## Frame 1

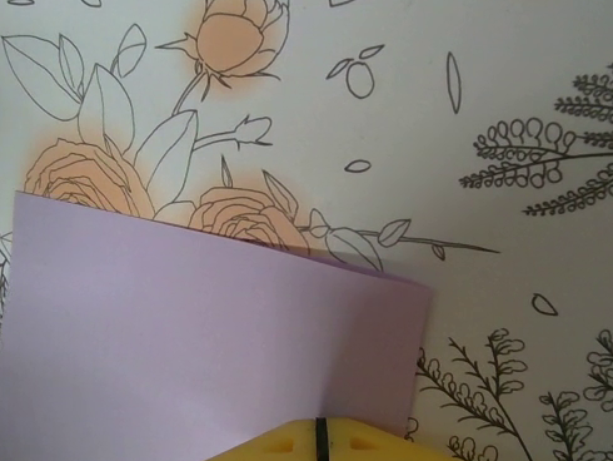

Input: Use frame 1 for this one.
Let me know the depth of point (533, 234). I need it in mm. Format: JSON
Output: {"value_mm": 72}
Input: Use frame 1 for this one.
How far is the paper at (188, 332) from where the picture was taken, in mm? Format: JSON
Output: {"value_mm": 102}
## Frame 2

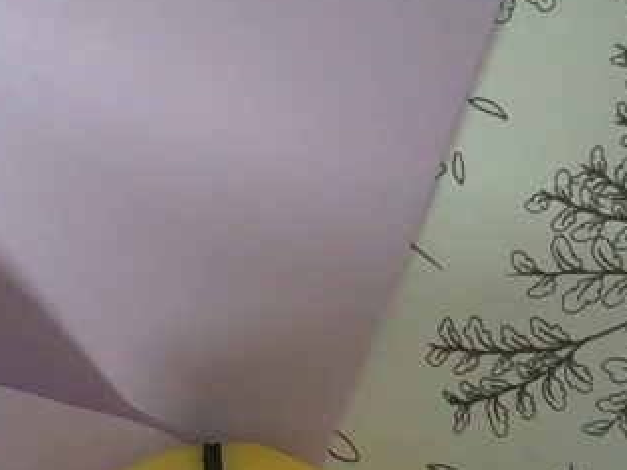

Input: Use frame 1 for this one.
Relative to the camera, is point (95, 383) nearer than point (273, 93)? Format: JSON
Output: {"value": false}
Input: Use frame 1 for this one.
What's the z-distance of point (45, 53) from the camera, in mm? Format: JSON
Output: {"value_mm": 105}
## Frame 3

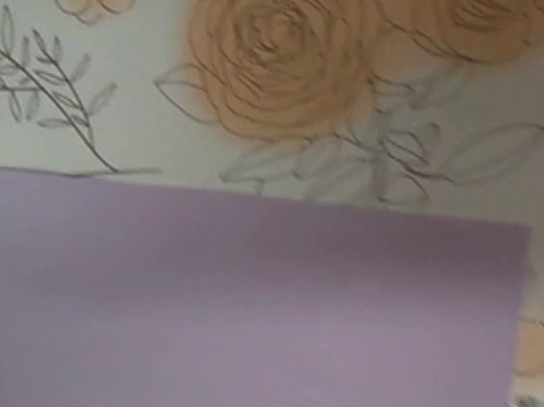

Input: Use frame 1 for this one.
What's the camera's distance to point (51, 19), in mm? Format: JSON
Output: {"value_mm": 103}
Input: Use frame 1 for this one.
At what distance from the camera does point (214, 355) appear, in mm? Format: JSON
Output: {"value_mm": 100}
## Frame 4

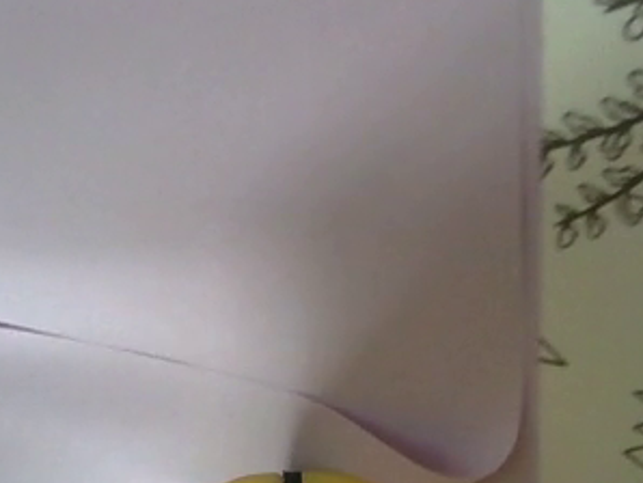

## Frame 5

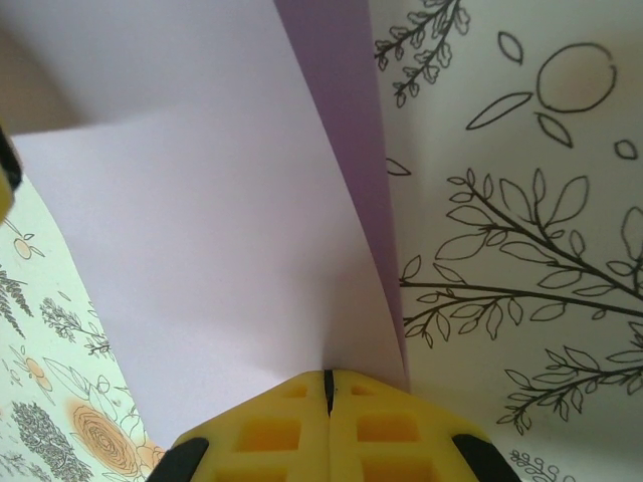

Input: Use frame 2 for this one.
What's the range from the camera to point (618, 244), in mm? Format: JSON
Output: {"value_mm": 100}
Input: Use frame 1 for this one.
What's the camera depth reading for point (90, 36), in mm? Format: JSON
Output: {"value_mm": 100}
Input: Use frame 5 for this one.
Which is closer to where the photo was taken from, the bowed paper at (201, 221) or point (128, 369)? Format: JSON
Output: {"value": "bowed paper at (201, 221)"}
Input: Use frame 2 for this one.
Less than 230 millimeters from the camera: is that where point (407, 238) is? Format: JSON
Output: {"value": true}
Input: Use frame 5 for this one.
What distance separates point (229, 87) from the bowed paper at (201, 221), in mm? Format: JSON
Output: {"value_mm": 31}
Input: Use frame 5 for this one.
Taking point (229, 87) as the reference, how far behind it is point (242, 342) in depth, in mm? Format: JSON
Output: {"value_mm": 27}
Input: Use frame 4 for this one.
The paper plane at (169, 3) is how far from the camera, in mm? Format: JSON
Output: {"value_mm": 83}
